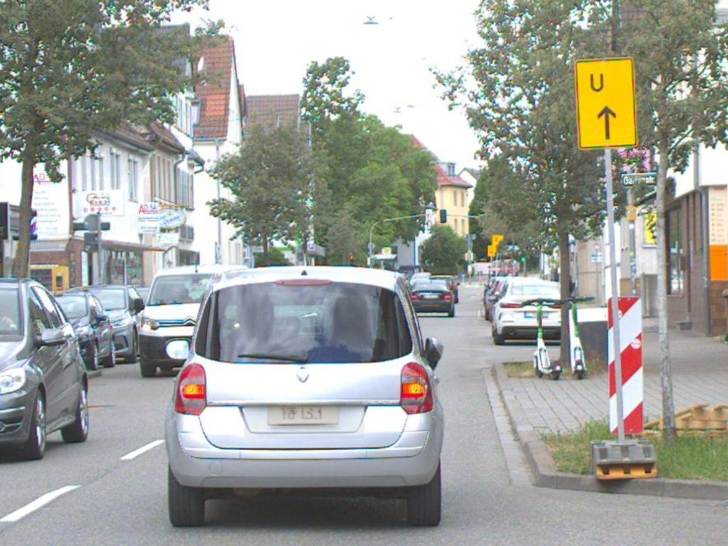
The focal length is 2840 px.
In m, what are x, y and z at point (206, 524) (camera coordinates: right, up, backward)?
(-0.92, -1.46, -16.57)

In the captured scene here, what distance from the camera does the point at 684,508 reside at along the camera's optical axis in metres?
18.4

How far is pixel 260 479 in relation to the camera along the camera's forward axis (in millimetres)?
16189

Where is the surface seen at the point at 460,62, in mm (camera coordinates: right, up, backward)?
(1538, 3321, -45167)

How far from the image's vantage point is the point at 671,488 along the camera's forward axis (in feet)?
65.0

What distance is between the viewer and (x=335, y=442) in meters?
16.1

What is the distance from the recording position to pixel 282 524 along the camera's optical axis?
1703cm

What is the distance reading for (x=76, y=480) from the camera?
68.5ft

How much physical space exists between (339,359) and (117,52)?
29.7 m

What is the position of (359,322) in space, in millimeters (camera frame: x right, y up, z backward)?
(-30, -285, -16282)

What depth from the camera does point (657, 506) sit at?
18251 mm

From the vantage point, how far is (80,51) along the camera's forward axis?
44.5 m

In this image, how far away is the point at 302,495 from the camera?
16.8m
